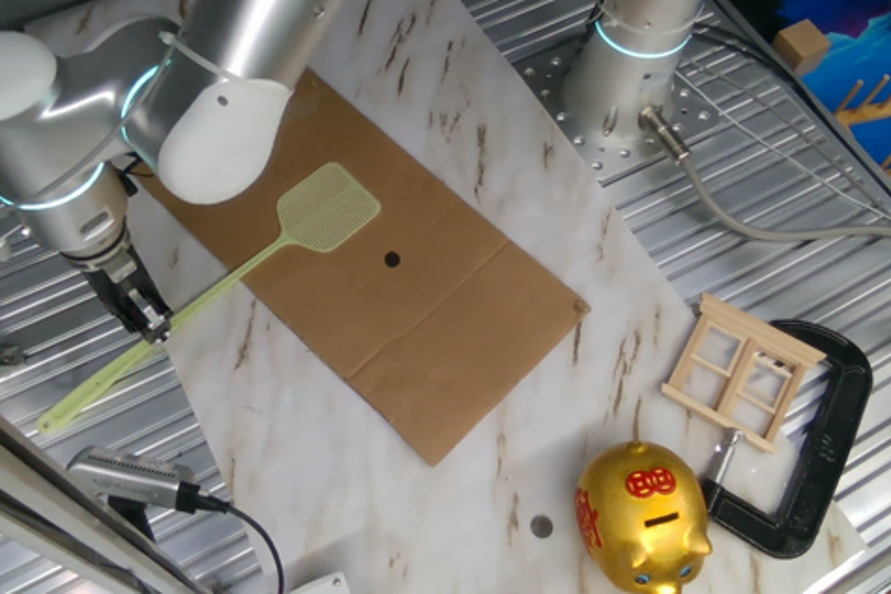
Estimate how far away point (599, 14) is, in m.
1.08
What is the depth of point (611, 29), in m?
1.07
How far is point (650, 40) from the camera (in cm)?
105.1
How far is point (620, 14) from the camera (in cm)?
103.9
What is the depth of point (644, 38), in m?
1.05
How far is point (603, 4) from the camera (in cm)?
106.2
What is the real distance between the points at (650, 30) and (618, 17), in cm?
4.1
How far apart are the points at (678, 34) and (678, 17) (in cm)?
3.5
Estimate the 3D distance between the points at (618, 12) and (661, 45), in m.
0.07
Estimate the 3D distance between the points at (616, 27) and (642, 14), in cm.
4.5
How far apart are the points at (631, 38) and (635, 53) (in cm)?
2.5
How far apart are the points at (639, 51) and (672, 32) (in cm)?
4.6
